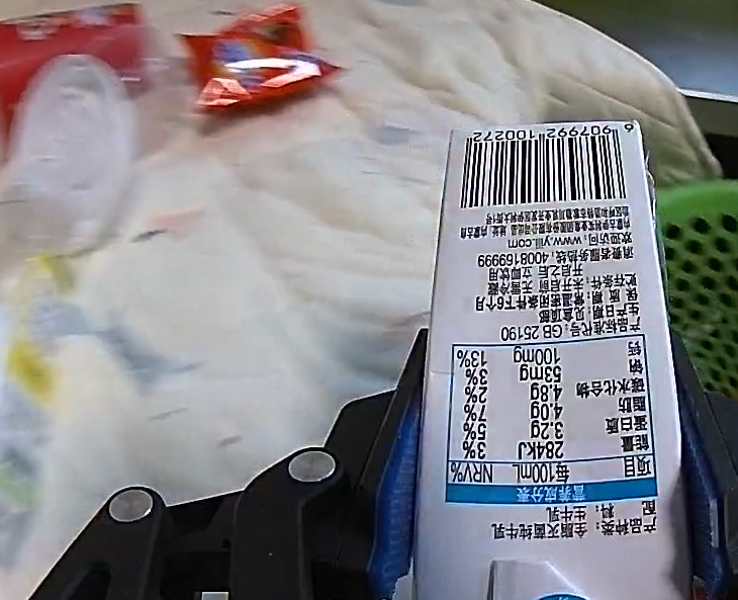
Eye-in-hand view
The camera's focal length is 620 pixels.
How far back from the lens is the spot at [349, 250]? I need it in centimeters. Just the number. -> 27.3
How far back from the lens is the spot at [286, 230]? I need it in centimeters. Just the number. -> 28.4
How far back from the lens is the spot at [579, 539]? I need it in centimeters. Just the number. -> 8.4
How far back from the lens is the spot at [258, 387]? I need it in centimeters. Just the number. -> 23.6
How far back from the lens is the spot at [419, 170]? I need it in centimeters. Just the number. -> 30.0
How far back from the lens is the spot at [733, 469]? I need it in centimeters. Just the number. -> 7.5
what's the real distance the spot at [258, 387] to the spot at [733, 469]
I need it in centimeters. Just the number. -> 18.6
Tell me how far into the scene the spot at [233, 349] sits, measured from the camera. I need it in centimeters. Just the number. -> 24.8
